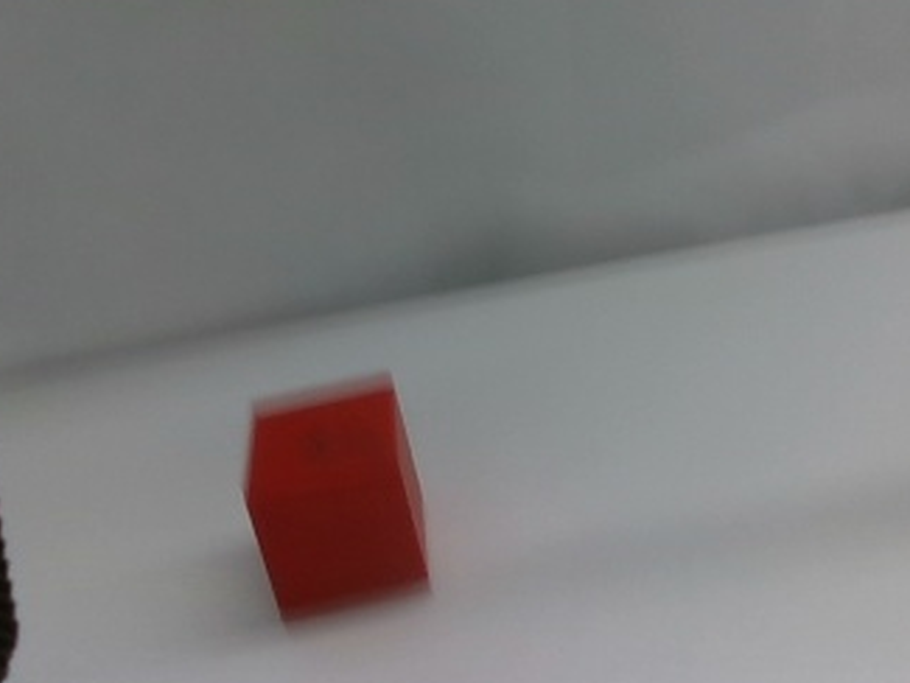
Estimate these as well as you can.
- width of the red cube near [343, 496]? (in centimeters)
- About 5.3 cm
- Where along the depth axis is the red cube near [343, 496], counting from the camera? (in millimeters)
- About 397 mm
